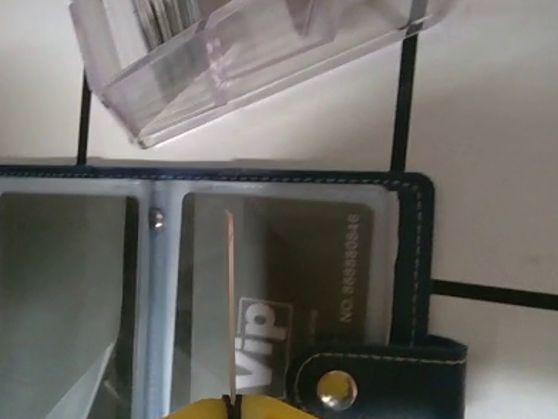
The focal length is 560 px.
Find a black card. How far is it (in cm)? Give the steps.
Location: (298, 257)
Edges: (178, 297), (367, 306)
Span in pixels = √((367 - 178)² + (306 - 297)²) = 189 px
Real span ≈ 5.5 cm
Depth = focal length · real span / span in pixels = 560 · 5.5 / 189 = 16.3 cm
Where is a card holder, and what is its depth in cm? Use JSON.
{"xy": [117, 290], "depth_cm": 17.8}
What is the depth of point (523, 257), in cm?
13.7
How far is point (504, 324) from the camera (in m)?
0.138
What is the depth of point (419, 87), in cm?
14.5
